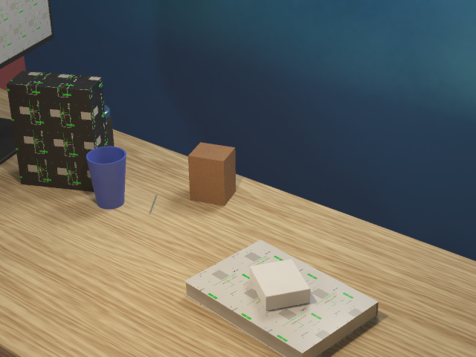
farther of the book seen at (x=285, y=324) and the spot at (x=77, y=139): spot at (x=77, y=139)
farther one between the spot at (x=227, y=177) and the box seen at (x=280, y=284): spot at (x=227, y=177)
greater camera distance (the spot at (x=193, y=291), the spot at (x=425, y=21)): spot at (x=425, y=21)
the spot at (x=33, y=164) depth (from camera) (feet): 6
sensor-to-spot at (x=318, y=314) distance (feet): 4
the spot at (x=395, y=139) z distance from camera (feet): 6
